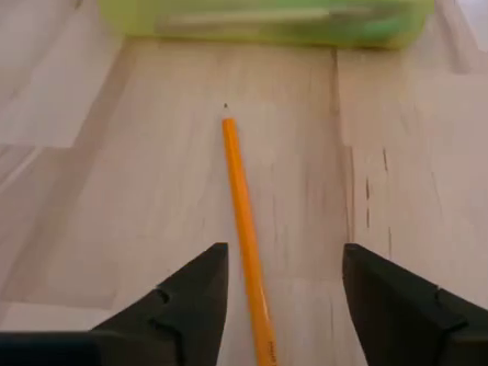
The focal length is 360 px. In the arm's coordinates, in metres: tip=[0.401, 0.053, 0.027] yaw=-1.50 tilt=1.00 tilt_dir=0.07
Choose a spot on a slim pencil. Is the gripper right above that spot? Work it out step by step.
Slim pencil: pixel (246, 249)
Spot straight below the gripper: (283, 299)
Gap right in the picture ~ -0.015 m
Gap up in the picture ~ 0.020 m
Picture right, in the arm's axes = (cos(yaw), sin(yaw)) = (cos(-1.50), sin(-1.50)) = (0.071, -0.997)
Picture up, in the arm's axes = (-sin(yaw), cos(yaw)) = (0.997, 0.071)
Move = gap right * picture right + gap up * picture up = -0.015 * (0.071, -0.997) + 0.020 * (0.997, 0.071) = (0.019, 0.016) m
New position = tip + move = (0.401, 0.053) + (0.019, 0.016) = (0.420, 0.069) m
Distance to move = sqrt(0.019**2 + 0.016**2) = 0.025 m
Lined up (within 0.02 m)? 0.025 >= 0.02, so no
